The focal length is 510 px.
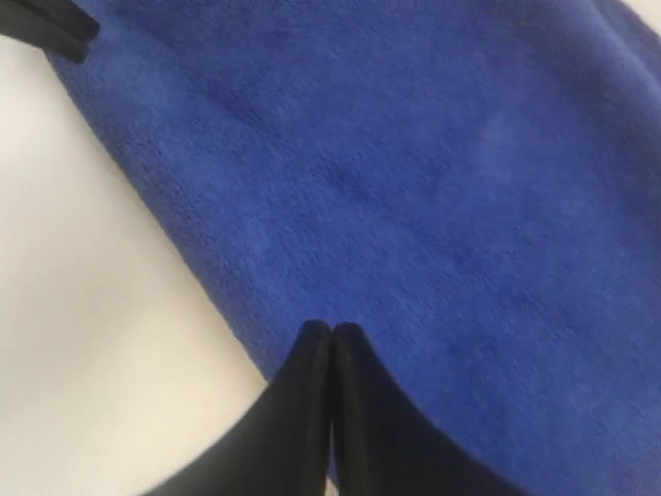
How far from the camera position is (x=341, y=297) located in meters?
0.164

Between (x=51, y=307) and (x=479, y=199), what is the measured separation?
0.159m

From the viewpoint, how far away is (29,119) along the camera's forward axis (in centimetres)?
19.9

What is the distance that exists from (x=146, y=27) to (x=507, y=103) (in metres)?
0.128

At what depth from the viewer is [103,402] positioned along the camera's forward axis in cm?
18.6

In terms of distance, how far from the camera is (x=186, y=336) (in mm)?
184

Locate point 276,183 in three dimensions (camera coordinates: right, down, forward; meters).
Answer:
(-0.018, -0.014, 0.170)

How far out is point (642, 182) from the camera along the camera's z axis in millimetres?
162

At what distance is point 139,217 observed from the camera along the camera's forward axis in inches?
7.50

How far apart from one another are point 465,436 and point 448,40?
127mm

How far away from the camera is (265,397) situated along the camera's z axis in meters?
0.083

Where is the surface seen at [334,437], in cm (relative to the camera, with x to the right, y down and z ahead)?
(0.1, 4.0, 9.7)

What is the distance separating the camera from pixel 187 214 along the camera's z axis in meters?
0.172

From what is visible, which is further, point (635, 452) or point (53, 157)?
point (53, 157)

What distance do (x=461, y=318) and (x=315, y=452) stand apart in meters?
0.103

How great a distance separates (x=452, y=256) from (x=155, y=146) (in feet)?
0.348

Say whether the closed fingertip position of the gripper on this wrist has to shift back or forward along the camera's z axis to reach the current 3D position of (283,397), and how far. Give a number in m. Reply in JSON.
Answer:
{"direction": "back", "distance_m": 0.037}

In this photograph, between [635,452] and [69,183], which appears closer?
[635,452]

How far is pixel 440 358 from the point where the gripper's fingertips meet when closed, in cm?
5.5

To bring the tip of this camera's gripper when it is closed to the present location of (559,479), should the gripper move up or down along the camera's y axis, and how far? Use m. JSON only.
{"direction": "down", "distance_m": 0.044}

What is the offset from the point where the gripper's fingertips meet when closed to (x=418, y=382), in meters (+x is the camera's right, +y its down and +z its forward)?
(0.029, 0.017, 0.040)

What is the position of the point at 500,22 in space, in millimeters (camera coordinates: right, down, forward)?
(57, -68, 170)

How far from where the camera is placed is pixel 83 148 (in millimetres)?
195

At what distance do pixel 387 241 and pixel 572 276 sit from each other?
58mm
